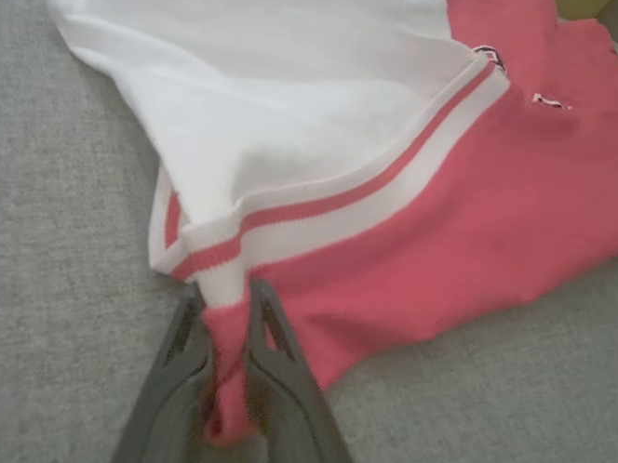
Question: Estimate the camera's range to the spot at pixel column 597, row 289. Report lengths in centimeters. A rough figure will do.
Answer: 19

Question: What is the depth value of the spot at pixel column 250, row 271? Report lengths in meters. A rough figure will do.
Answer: 0.10

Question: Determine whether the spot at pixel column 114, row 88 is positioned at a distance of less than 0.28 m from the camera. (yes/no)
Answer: Yes

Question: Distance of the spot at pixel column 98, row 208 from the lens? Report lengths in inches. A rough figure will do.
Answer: 4

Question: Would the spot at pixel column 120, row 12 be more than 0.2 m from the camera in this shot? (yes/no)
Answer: No

